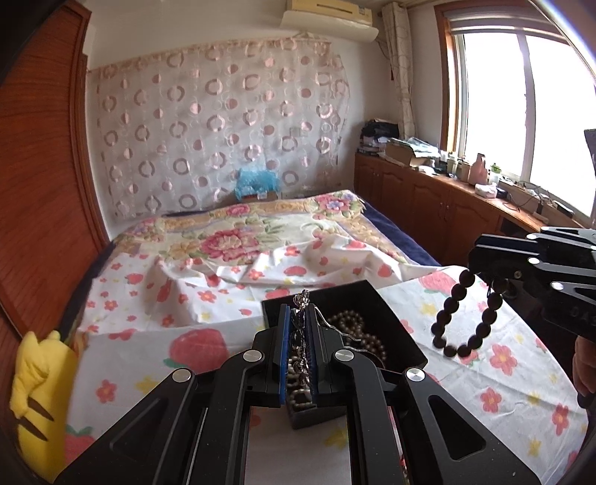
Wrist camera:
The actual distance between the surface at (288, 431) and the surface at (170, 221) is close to 1.27m.
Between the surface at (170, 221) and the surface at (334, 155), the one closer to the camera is the surface at (170, 221).
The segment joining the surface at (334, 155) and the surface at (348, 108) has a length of 0.49m.
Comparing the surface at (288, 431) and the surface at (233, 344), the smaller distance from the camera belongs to the surface at (288, 431).
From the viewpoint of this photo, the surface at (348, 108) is 1.80m away.
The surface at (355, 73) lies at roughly 1.62m from the camera.
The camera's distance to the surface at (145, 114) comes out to 1.29m.
